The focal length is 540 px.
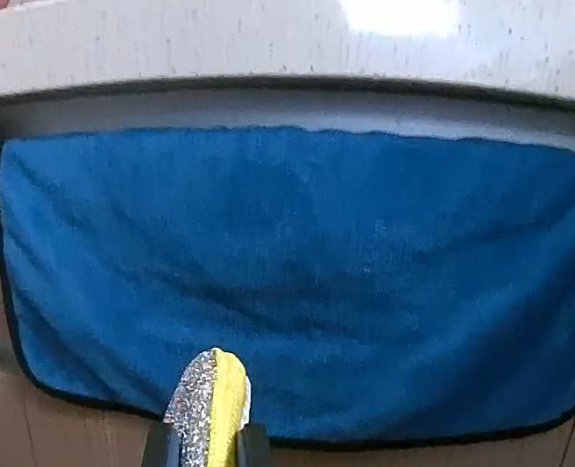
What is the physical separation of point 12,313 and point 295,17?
24.0 centimetres

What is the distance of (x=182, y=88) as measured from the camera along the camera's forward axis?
10.94 inches

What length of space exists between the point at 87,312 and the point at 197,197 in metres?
0.093

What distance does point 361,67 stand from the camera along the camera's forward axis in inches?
9.57

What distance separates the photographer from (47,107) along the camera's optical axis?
0.295 meters

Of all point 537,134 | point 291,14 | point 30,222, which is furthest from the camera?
point 30,222

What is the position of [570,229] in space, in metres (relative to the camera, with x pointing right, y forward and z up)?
(0.147, 0.253, 0.006)

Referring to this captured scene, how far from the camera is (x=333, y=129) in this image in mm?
283

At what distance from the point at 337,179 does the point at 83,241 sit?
5.72 inches

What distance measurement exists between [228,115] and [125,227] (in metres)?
0.083

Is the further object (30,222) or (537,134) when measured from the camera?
(30,222)

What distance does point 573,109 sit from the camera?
24.7 centimetres

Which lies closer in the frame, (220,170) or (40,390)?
(220,170)

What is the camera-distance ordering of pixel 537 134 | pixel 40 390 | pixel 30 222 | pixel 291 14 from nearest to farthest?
pixel 291 14, pixel 537 134, pixel 30 222, pixel 40 390

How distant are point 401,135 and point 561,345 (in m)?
0.140

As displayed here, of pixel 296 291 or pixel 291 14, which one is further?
pixel 296 291

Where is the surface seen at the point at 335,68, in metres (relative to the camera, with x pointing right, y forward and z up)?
(0.024, 0.245, 0.077)

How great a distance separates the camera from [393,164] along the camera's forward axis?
0.262 m

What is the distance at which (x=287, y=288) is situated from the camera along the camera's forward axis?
10.87 inches

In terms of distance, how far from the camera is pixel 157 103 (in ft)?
0.949

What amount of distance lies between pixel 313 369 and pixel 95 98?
195mm

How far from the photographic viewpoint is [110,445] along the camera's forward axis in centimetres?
32.4

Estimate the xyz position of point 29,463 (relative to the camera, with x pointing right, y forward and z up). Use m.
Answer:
(-0.190, 0.341, -0.169)
